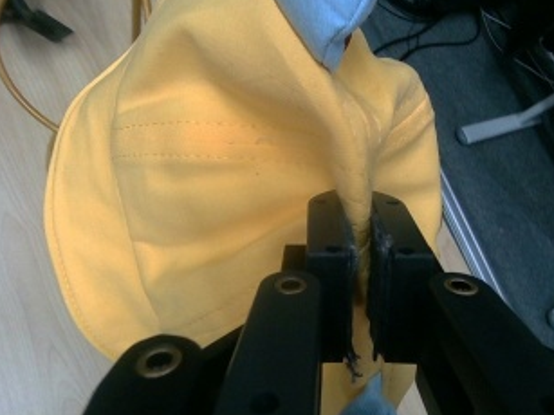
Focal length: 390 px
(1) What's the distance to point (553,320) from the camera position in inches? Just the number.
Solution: 51.5
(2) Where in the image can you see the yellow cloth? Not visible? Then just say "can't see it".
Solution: (203,161)
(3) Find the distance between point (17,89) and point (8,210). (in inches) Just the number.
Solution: 5.0
